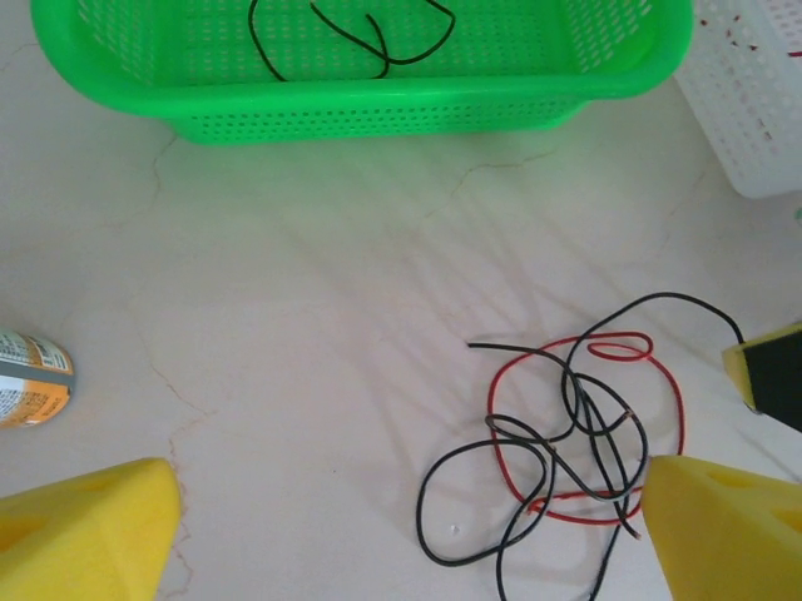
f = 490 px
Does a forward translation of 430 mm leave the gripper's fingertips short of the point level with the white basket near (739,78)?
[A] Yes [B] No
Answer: B
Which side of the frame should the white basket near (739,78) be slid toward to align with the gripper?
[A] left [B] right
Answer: A
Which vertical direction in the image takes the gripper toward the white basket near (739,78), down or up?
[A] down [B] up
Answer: B
